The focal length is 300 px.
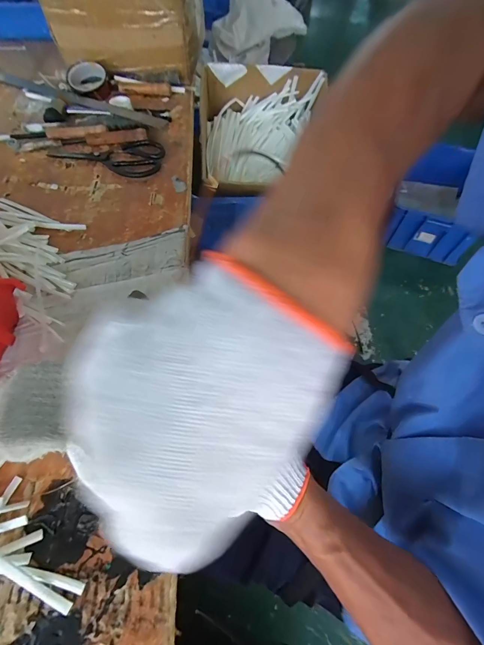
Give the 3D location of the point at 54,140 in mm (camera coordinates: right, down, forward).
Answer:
(-404, -392, 636)

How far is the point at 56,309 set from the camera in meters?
0.422

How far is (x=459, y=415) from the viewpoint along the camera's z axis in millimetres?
282

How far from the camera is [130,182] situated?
57.6 centimetres

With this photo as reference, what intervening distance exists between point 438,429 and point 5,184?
807 millimetres

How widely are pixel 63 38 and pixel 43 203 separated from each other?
0.550 meters

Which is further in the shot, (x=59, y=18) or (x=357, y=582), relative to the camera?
(x=59, y=18)

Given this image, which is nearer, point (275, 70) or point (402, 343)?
point (275, 70)

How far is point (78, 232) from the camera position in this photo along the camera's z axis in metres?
0.504

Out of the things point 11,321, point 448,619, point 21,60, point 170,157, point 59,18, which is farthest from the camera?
point 21,60

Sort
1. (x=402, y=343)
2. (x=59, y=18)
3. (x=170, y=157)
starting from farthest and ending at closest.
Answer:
1. (x=402, y=343)
2. (x=59, y=18)
3. (x=170, y=157)

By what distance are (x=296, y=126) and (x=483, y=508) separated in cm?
95.6

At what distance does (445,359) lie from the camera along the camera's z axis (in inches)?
10.49

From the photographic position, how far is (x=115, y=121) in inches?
25.64

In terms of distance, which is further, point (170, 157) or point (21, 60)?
point (21, 60)

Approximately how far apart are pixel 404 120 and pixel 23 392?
1.162 ft

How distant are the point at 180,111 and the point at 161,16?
246mm

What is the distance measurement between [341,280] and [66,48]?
3.573 ft

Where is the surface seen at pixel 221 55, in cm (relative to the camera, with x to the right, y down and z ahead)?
(-14.6, -191.4, 211.7)

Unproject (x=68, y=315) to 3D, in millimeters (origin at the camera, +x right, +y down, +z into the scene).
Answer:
(-244, -9, 416)

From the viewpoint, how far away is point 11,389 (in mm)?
255

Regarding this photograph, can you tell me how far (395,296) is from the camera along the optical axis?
57.11 inches

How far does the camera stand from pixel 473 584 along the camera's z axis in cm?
23.3
